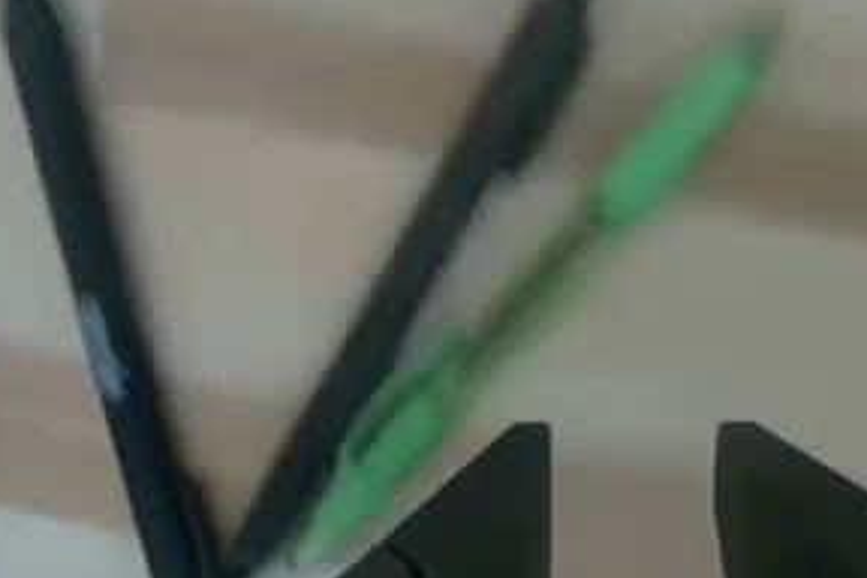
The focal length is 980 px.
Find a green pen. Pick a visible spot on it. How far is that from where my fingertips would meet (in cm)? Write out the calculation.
Where the fingertips would meet: pixel (634, 461), depth ≈ 10.9 cm
Green pen: pixel (540, 287), depth ≈ 18.6 cm
Forward = object depth - fingertip depth = 18.6 - 10.9 = 7.7 cm
Right of the fingertips ≈ -1.0 cm
Down from the fingertips ≈ -2.0 cm
Distance = sqrt(forward^2 + right^2 + down^2) = sqrt(7.7^2 + (-1.0)^2 + (-2.0)^2) = 8.0 cm
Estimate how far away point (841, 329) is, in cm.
19.0
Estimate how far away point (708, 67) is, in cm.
17.6
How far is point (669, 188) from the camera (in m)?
0.18
